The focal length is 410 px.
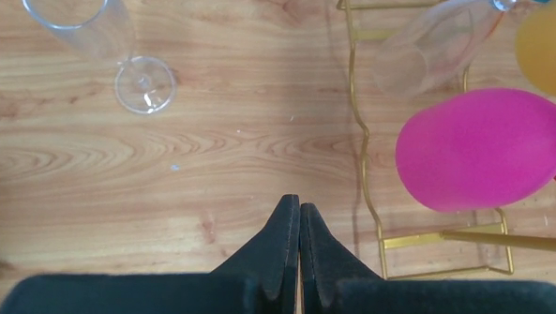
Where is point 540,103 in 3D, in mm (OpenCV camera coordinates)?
(143, -29, 211)

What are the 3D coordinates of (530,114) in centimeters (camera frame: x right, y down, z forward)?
(13.6, -2.3, 21.0)

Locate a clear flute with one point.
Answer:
(88,9)

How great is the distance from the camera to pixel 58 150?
17.92 inches

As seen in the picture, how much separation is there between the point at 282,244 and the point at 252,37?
422 millimetres

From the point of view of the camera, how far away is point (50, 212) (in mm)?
446

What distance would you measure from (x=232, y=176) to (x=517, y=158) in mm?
311

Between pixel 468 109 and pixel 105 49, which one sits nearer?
pixel 468 109

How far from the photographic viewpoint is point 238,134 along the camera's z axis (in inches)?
18.59

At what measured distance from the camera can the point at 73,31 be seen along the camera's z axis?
0.27 metres

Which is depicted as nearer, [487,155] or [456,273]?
[487,155]

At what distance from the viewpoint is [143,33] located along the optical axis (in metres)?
0.48

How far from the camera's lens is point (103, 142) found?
1.509 ft

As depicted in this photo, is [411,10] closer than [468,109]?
No

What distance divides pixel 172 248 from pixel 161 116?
14.9 cm

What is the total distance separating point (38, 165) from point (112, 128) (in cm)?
8.6

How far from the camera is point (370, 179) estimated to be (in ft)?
1.56

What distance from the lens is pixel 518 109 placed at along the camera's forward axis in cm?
21.4
